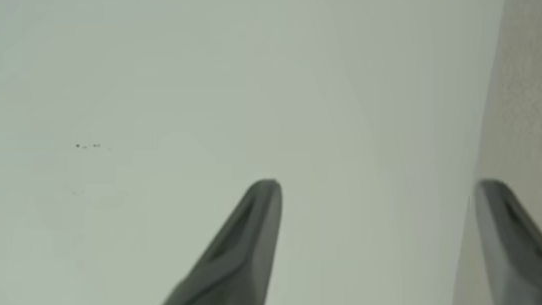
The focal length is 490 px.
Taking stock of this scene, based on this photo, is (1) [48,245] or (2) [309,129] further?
(1) [48,245]

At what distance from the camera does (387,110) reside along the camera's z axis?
25.19 inches

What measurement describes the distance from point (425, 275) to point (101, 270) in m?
0.520

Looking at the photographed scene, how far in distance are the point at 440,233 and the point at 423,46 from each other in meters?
0.307

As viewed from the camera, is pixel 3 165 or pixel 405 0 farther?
pixel 3 165

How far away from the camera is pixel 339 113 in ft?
2.132

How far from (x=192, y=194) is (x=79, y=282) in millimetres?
258

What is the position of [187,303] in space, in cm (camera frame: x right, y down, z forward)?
(-1.3, 2.4, 8.1)

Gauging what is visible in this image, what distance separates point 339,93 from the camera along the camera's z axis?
25.06 inches

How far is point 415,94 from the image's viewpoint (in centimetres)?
62.3

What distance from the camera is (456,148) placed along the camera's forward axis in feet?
2.147

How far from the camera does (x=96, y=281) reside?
835 mm

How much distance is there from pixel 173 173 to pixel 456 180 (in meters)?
0.406

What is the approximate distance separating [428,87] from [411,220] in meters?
0.220

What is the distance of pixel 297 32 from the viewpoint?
0.604 meters

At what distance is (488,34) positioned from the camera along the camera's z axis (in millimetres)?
568

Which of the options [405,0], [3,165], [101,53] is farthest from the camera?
[3,165]

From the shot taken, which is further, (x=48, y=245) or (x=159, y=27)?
(x=48, y=245)

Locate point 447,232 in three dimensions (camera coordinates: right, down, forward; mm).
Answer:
(275, 126, 728)

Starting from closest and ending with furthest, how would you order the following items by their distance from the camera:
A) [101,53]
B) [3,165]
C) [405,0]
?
[405,0] → [101,53] → [3,165]

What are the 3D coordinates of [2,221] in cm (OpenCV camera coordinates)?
(-38.4, 10.1, 78.5)

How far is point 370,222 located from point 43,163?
0.464 metres

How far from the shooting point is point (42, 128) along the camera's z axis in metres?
0.703
